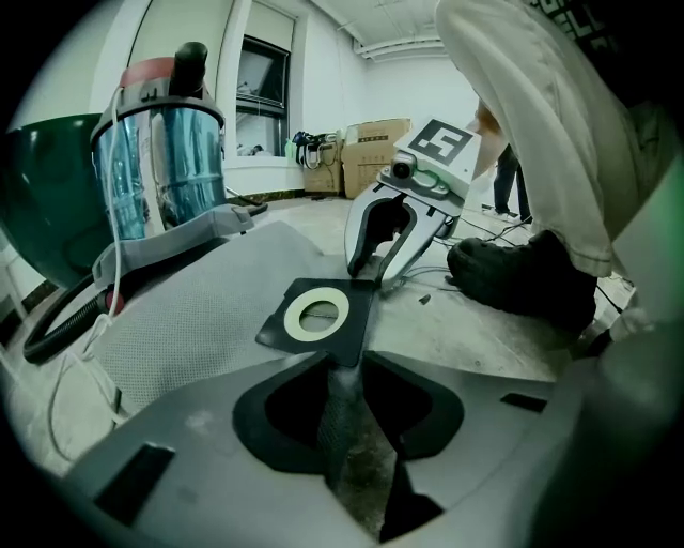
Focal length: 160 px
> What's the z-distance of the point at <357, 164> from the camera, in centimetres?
117.5 cm.
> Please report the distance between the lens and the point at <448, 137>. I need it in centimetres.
12.0 cm.
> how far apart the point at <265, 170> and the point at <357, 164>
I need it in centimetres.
82.5 cm.
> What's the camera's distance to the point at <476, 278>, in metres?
0.181 m.
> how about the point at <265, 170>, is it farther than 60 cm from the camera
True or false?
True.
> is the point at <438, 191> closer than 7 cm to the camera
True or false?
False.
